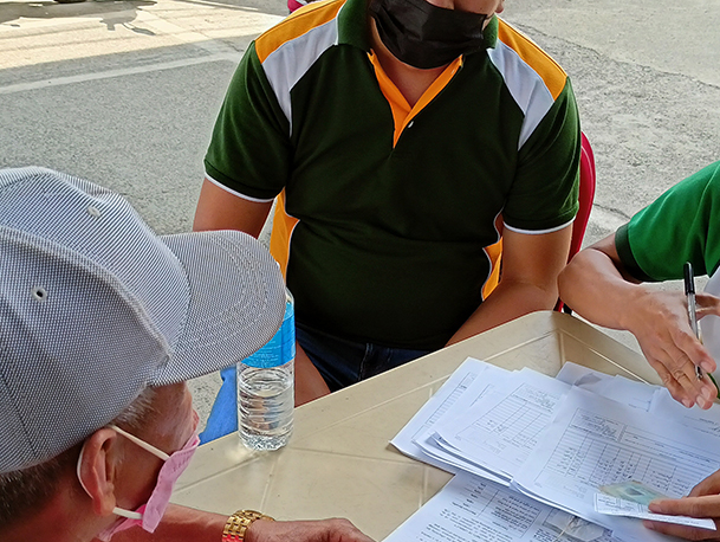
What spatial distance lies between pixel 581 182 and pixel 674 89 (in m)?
3.45

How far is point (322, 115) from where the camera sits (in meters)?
1.95

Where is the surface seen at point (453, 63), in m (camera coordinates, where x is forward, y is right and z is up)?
(1.95, 0.18, 0.39)

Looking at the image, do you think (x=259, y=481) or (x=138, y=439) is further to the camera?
(x=259, y=481)

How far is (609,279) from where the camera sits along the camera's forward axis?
1.74m

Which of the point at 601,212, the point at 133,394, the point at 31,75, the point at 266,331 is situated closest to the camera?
the point at 133,394

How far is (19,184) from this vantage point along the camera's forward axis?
36.3 inches

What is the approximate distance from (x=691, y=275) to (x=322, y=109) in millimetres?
746

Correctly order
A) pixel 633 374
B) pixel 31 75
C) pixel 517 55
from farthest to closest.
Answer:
pixel 31 75 > pixel 517 55 > pixel 633 374

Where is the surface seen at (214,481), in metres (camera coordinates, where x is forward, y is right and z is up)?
(1.33, -0.19, -0.28)

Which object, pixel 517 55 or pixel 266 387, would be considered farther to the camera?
pixel 517 55

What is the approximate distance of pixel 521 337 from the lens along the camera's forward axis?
1706 mm

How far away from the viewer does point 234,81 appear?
2005mm

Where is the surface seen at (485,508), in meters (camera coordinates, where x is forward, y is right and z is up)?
(1.29, 0.16, -0.31)

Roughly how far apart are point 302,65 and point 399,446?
0.84 m

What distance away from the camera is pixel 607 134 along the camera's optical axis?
4766 millimetres

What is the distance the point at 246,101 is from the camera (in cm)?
194

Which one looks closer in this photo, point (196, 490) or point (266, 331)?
point (266, 331)

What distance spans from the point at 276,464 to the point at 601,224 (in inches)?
108

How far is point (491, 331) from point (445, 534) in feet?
1.75

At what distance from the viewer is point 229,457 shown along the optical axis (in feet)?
4.53

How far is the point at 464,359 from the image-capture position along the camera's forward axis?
1629mm

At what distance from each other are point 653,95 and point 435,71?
11.8 ft
